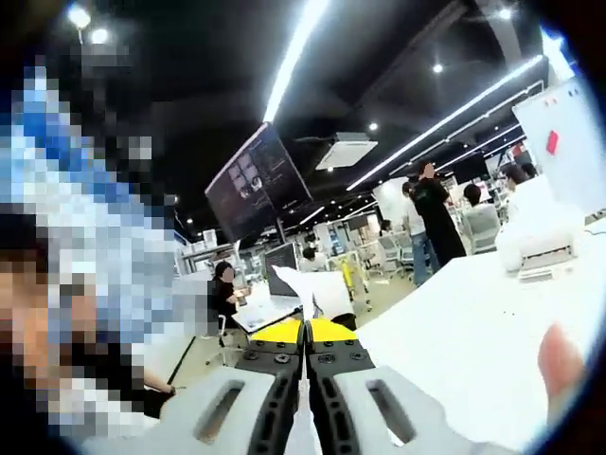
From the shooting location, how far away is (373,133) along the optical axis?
130.23 inches

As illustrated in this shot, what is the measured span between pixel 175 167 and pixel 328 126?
2.538 metres

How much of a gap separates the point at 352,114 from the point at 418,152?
2.931m

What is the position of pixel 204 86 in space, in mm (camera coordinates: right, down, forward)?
(-1076, -1545, 1528)

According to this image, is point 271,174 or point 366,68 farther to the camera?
point 366,68

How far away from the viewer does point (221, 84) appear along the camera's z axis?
1.599 m

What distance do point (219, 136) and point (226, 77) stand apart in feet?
3.252

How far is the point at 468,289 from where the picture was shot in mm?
520

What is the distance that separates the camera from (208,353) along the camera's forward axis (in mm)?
2302

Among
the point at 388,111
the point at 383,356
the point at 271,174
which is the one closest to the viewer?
the point at 383,356

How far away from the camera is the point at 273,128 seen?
2.239 ft

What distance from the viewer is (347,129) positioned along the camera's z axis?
3067 millimetres

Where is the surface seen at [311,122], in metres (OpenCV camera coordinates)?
(0.122, -1.623, 2.702)

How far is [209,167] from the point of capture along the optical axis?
2963mm

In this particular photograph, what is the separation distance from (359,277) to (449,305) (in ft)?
6.215

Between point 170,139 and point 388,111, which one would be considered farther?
point 388,111

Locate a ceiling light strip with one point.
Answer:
[294, 47]

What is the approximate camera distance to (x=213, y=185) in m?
0.972
